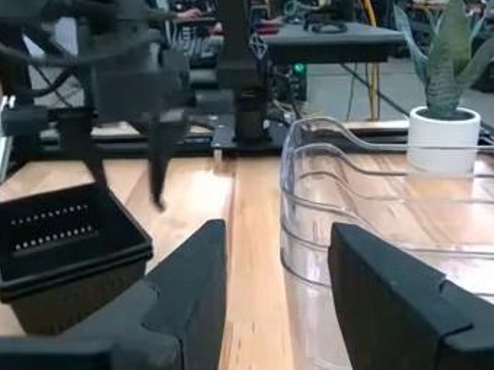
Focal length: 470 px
From the wrist camera's point of view, how high or low is the black perforated basket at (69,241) relative to the gripper's aim (centimetres)? Answer in JSON. Use signs: + is down.
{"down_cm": 16.5}

From the wrist camera, does the black perforated basket show up left or right of the gripper? Answer in JSON.
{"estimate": "left"}

Need depth of the black perforated basket from the camera. [centimetres] Answer in JSON.
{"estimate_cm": 42.2}

